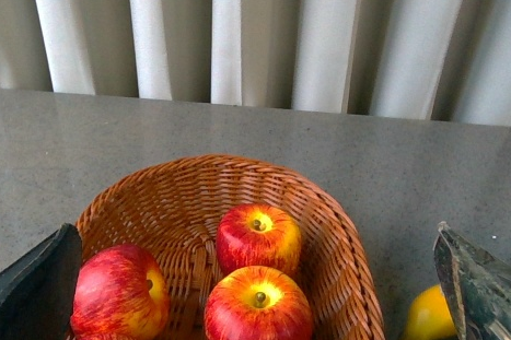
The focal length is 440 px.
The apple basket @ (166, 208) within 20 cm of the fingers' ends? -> No.
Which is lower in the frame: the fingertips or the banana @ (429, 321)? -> The banana @ (429, 321).
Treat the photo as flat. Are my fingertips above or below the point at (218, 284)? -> Above.
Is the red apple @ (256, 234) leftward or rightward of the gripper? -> Right.
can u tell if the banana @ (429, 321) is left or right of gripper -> Right.
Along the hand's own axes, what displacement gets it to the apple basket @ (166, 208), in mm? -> 55 mm left, then 199 mm down, then 270 mm forward.
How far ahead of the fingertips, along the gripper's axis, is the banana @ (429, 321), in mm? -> Around 142 mm.
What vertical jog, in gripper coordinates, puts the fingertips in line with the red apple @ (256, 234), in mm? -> 154 mm down.
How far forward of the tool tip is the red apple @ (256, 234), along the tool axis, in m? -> Around 0.178 m.
